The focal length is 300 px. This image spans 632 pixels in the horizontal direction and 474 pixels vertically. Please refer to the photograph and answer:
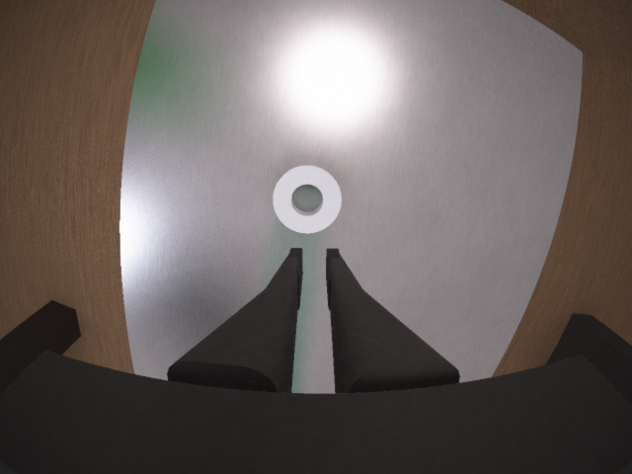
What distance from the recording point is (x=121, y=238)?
323mm

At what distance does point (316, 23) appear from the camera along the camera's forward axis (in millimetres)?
262

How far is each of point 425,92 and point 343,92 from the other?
0.090 metres

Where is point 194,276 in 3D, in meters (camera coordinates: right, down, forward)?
(-0.145, 0.047, 0.339)

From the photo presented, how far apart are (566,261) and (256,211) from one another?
1.907 metres

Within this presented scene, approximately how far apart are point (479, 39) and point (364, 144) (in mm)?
198

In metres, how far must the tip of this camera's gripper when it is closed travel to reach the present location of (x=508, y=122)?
0.308

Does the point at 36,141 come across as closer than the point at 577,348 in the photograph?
Yes

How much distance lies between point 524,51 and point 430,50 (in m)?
0.141

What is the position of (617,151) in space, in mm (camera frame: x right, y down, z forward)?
(1934, -548, 1188)

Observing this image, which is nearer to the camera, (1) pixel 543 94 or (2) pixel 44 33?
(1) pixel 543 94

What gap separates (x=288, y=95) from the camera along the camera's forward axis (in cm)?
28.5

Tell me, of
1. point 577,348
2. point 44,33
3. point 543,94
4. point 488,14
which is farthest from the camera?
point 577,348

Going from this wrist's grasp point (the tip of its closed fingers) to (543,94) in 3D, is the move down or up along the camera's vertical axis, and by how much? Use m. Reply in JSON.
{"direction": "up", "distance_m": 0.197}

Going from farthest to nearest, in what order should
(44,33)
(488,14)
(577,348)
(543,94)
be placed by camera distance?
(577,348) → (44,33) → (543,94) → (488,14)

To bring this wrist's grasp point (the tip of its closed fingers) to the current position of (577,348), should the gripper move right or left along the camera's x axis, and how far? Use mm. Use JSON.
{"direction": "right", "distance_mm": 1723}

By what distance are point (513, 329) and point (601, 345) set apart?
68.33 inches

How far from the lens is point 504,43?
0.265 metres

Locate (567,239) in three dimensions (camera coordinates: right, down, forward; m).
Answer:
(1.472, 0.014, 1.342)

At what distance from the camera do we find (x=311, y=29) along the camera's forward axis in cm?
26.4

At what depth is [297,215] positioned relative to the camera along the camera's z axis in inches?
11.88

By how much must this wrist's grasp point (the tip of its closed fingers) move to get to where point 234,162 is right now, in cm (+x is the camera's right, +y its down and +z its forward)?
(-8.5, -9.1, 14.8)

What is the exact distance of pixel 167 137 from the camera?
29.2 cm

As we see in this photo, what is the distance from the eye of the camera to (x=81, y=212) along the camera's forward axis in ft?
4.058

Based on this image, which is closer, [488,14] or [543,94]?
[488,14]

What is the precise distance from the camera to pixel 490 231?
1.088 feet

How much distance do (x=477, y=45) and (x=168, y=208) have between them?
406 millimetres
